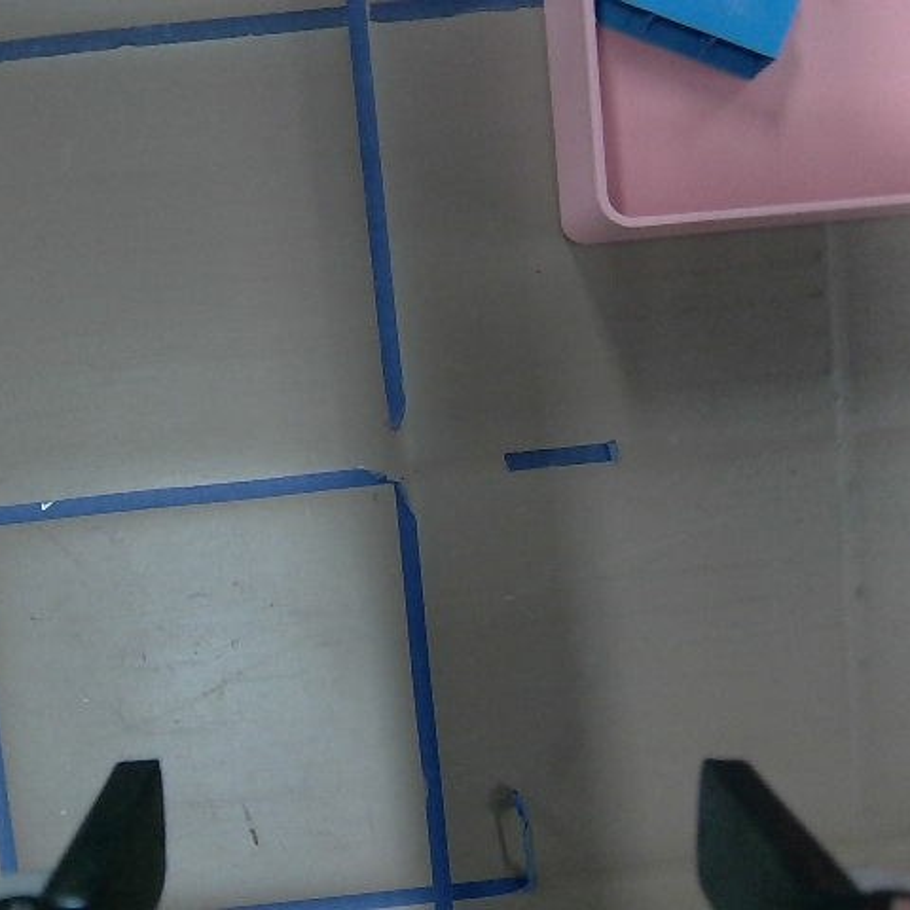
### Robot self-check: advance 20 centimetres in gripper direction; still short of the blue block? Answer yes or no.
yes

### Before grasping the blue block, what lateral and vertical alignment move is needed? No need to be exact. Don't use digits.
seventeen centimetres right and twenty-three centimetres up

